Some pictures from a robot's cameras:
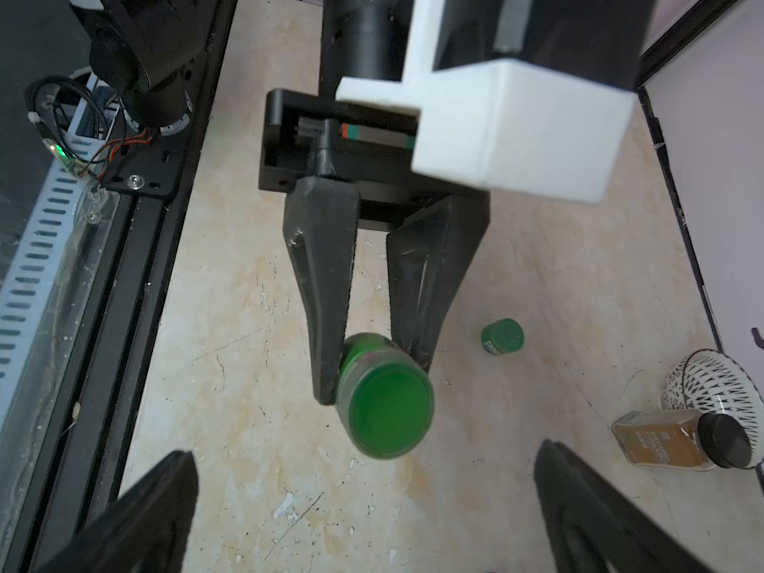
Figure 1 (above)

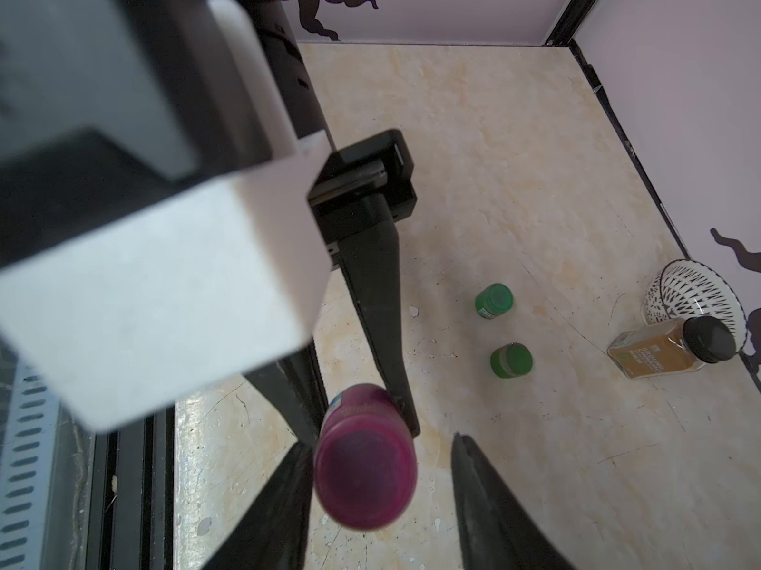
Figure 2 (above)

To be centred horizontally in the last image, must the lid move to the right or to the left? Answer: Left
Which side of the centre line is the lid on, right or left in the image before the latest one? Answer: Right
